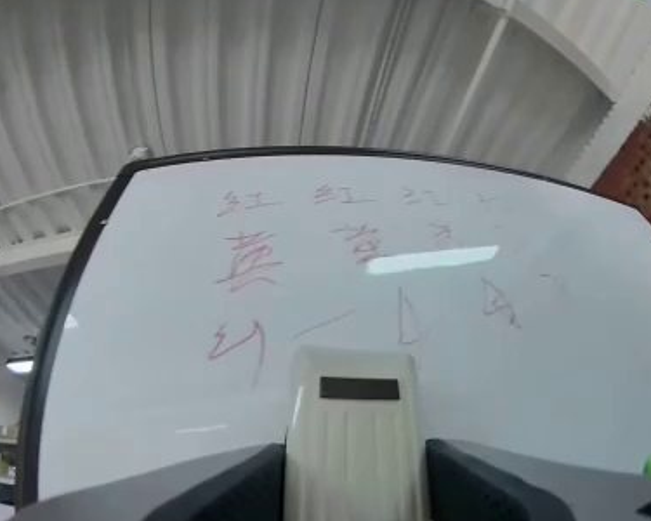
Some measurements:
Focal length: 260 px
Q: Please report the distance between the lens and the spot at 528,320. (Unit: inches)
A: 6.5 in.
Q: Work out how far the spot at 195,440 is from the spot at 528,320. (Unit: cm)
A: 23.5 cm.
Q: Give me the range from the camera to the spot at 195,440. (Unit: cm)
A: 10.1 cm.
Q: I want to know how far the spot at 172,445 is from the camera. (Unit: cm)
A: 9.8 cm.
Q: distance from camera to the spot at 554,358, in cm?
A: 14.2 cm.
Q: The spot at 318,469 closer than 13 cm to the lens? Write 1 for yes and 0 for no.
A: 1
